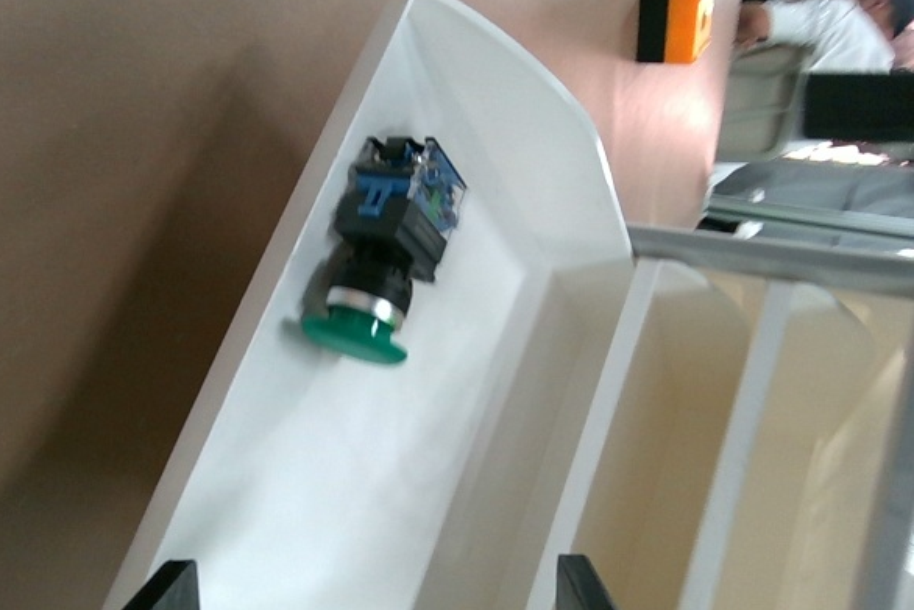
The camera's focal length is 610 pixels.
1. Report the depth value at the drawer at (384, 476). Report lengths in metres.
0.288
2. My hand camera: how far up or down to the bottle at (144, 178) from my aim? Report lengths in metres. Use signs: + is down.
Not in frame.
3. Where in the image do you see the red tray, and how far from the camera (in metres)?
Not visible.
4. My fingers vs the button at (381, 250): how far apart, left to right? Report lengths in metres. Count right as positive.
-0.003
